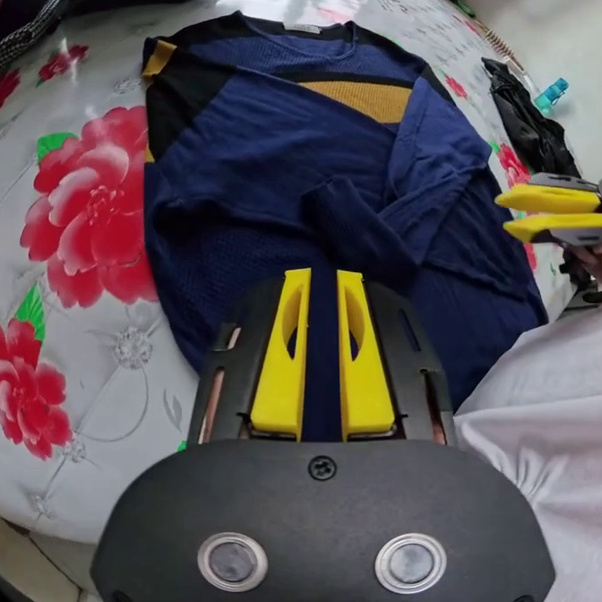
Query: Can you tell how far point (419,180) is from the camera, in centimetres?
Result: Close to 24.3 centimetres.
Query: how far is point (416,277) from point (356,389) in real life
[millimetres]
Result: They're about 191 millimetres apart.
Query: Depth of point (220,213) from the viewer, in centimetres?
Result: It's 17.2 centimetres away.
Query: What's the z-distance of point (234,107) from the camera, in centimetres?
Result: Looks like 18.2 centimetres.
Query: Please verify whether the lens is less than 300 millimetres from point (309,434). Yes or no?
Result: yes
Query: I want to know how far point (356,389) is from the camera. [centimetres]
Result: That's 7.1 centimetres.
